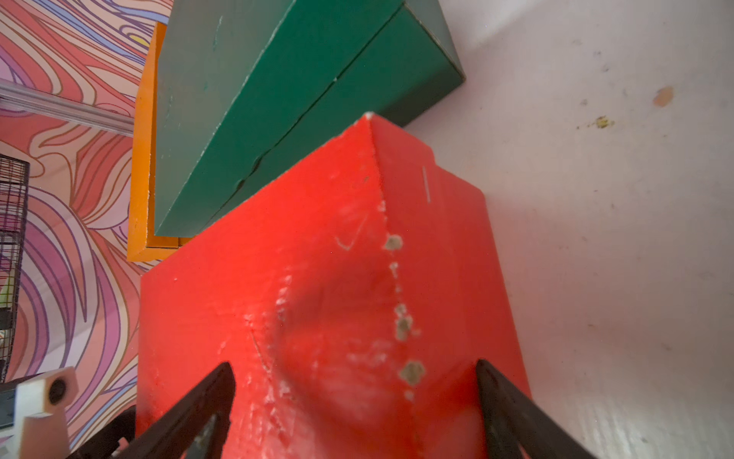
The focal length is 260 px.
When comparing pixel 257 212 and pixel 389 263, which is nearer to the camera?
pixel 389 263

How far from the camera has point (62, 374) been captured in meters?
0.241

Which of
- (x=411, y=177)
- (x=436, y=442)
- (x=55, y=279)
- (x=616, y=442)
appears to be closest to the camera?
(x=436, y=442)

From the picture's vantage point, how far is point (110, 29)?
0.469m

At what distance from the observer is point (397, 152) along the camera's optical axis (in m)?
0.089

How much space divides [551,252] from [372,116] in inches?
4.79

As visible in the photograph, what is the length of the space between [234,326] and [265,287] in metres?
0.037

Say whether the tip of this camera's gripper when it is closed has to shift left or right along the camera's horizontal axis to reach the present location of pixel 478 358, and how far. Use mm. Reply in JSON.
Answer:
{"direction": "right", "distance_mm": 46}

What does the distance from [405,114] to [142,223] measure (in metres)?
0.422

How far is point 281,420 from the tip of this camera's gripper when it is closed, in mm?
38

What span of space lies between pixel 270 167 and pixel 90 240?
2.109 ft

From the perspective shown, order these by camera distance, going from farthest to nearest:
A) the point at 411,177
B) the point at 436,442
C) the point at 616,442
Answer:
the point at 616,442 > the point at 411,177 > the point at 436,442

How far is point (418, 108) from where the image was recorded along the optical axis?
0.625 ft

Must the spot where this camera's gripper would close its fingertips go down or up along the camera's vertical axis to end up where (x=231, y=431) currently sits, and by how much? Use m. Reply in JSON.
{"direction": "down", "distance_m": 0.045}

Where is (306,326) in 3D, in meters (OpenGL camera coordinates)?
(-0.019, -0.034, -0.097)

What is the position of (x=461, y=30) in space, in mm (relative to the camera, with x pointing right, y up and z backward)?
(75, 131, -181)

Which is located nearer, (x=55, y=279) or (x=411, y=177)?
(x=411, y=177)

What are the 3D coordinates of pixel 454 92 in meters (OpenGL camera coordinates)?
(0.069, 0.090, -0.181)

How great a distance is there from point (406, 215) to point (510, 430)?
0.065 metres

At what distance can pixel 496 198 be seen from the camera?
0.157 meters

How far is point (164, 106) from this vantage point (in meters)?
0.304

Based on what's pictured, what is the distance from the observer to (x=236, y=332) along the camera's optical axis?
135mm

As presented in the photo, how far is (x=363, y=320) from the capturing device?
3.10 inches

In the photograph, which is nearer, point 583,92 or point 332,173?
point 332,173

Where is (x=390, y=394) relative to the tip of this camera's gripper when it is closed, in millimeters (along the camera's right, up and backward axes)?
(9, 9, 25)

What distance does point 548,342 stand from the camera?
13.6 cm

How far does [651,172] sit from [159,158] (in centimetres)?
41.1
